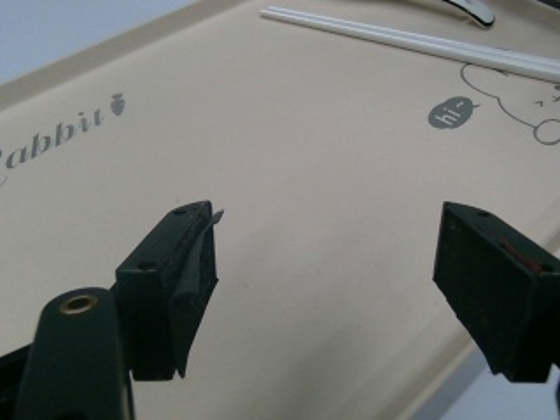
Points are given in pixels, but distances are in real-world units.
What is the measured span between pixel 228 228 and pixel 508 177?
13.8cm

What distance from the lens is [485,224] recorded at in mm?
84

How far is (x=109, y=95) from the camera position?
0.768ft

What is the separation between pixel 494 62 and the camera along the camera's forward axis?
0.22 m

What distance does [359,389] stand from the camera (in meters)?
0.14

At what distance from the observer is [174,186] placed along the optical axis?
192mm

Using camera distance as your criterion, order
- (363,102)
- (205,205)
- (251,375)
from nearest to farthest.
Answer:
(205,205) → (251,375) → (363,102)

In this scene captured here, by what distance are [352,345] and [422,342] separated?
27mm

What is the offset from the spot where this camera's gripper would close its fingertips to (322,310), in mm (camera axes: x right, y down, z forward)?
(4, 33, 38)

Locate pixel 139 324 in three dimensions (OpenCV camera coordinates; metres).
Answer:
(-0.026, 0.021, 0.071)

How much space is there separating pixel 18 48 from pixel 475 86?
30.8 centimetres

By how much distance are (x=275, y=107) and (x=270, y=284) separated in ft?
0.36

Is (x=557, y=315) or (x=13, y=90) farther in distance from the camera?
(x=13, y=90)

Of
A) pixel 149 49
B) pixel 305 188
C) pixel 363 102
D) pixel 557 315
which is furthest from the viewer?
pixel 149 49

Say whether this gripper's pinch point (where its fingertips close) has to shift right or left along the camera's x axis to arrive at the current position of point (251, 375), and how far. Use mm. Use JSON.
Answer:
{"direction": "left", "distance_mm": 23}

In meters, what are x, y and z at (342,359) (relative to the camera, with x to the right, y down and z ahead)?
(0.023, 0.056, 0.141)

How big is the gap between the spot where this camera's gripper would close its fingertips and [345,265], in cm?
5.4

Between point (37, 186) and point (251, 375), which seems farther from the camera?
point (37, 186)

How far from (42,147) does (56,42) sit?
0.355 feet

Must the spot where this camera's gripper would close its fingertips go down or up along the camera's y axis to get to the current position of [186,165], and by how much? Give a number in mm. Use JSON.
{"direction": "up", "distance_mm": 31}

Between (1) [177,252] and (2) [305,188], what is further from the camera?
(2) [305,188]

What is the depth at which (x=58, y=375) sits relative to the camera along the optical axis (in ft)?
0.17

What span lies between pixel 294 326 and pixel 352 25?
20.6cm

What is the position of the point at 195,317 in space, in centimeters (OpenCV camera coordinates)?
(-1.9, 2.4, 8.5)

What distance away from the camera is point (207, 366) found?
143mm

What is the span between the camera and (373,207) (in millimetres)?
178

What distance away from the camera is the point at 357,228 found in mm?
172
